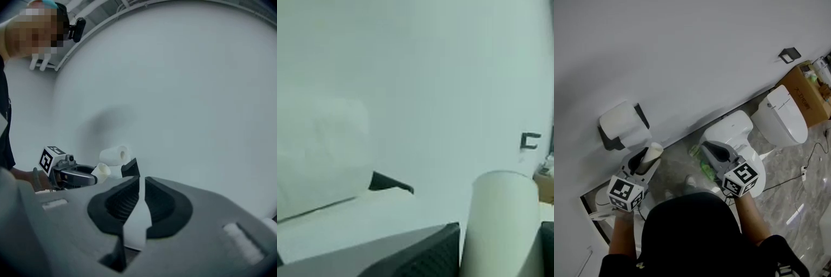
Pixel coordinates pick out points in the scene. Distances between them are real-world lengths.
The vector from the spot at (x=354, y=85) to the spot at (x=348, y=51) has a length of 4.0 cm.
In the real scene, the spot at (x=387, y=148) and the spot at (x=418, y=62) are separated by 14.4 cm, point to point.
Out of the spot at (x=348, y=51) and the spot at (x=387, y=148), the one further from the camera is the spot at (x=387, y=148).
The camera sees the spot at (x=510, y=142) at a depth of 85.4 cm.
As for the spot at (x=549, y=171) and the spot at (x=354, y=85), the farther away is the spot at (x=549, y=171).
